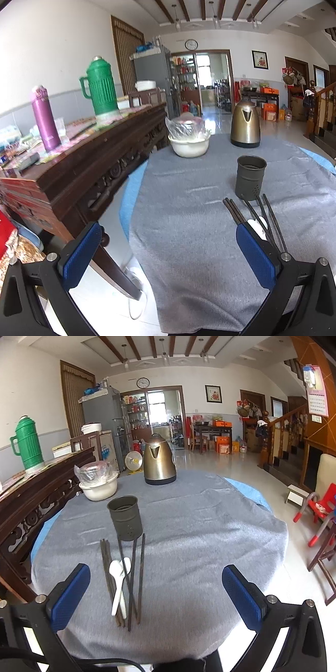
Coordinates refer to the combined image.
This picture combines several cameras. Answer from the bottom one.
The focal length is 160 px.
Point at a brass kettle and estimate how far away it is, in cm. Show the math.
Pixel: (159, 465)
Opposite edges: (142, 460), (173, 458)
Size in the image = sqrt((173 - 142)**2 + (460 - 458)**2) = 31 px
Real size ~ 14.1 cm
Distance from the camera = focal length * real size / size in the image = 160 * 14.1 / 31 = 72.8 cm
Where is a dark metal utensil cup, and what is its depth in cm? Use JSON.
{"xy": [124, 521], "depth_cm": 39.4}
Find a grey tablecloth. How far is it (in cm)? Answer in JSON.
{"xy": [204, 532], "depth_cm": 40.3}
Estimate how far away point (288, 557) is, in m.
0.882
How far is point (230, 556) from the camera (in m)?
0.323
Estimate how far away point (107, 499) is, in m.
0.659
